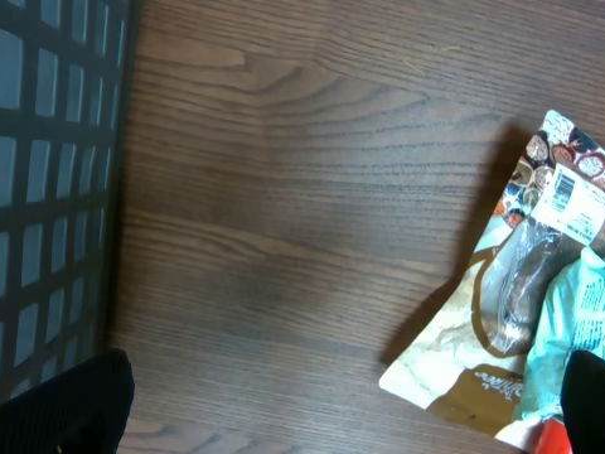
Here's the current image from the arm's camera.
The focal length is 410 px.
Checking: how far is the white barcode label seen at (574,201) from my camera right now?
Around 9.9 inches

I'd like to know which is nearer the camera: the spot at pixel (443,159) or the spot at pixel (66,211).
The spot at pixel (66,211)

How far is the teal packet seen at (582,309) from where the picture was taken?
Around 9.6 inches

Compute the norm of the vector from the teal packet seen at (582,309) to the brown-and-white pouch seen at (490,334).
Around 2.4 inches

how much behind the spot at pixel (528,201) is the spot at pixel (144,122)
Around 1.9 inches

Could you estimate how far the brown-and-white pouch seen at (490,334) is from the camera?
Around 10.6 inches

